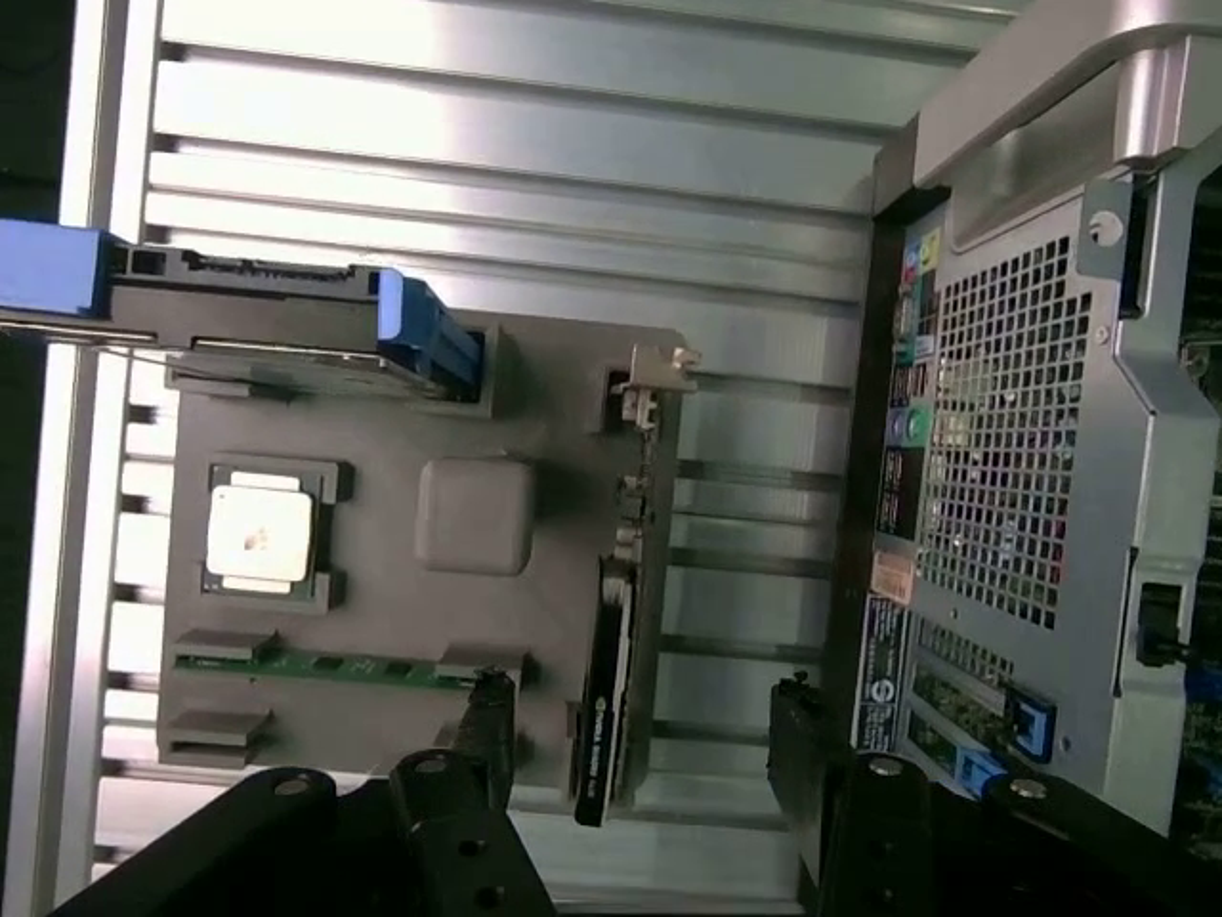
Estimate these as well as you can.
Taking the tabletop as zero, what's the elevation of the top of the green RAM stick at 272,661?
3.5 cm
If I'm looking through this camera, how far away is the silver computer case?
20.1 cm
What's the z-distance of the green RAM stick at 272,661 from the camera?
31.2 cm
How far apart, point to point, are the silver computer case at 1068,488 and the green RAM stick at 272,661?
29.6 cm
